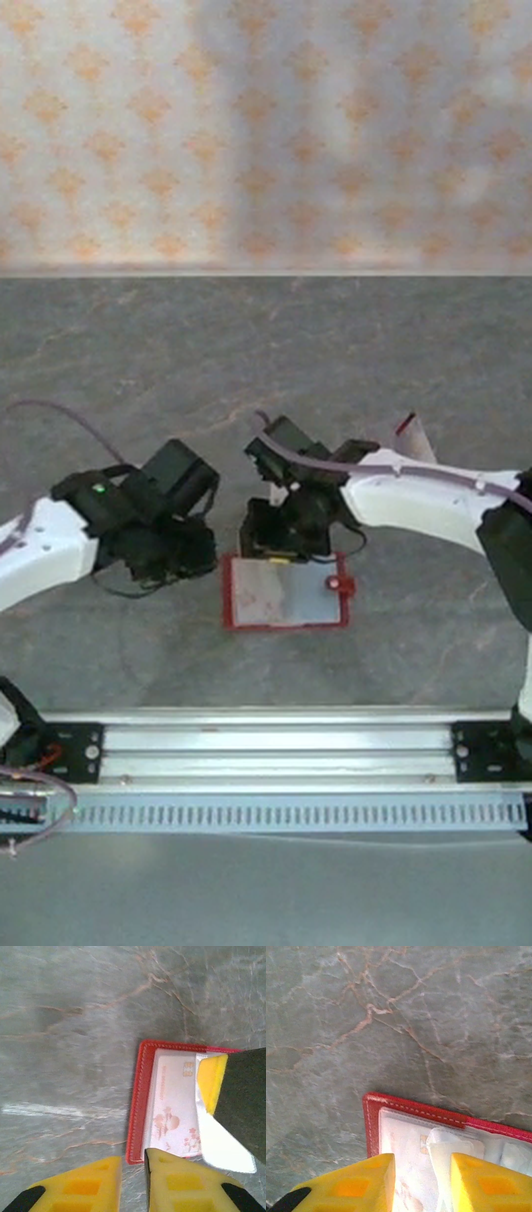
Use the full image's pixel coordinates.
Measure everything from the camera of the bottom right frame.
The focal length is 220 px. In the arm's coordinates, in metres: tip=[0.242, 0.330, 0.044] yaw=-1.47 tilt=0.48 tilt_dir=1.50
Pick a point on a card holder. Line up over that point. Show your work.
Card holder: at (372, 1118)
Going straight down, the gripper lands at: (442, 1135)
Gap right in the image ≈ -0.046 m
Gap up in the image ≈ -0.003 m
Image right, in the arm's axes = (cos(yaw), sin(yaw)) = (cos(-1.47), sin(-1.47)) = (0.101, -0.995)
Image up, in the arm's axes = (-sin(yaw), cos(yaw)) = (0.995, 0.101)
Move = gap right * image right + gap up * image up = -0.046 * (0.101, -0.995) + (-0.003) * (0.995, 0.101) = (-0.008, 0.045) m
Target = tip + move = (0.242, 0.330) + (-0.008, 0.045) = (0.234, 0.375) m
Length of the move = sqrt((-0.008)^2 + 0.045^2) = 0.046 m
Already lined up (within 0.02 m)? 0.046 >= 0.02, so no
